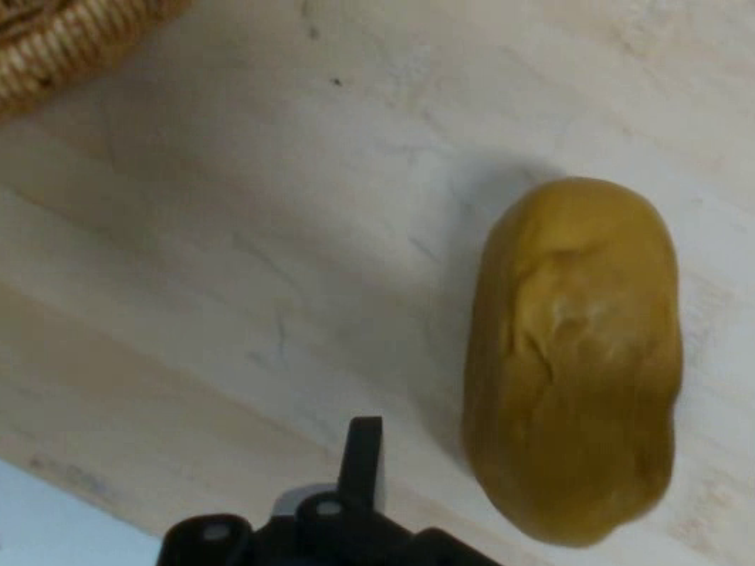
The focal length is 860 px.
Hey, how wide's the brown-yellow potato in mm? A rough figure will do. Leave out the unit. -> 56
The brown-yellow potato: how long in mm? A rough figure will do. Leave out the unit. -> 90
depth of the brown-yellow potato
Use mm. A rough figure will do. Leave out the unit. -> 202
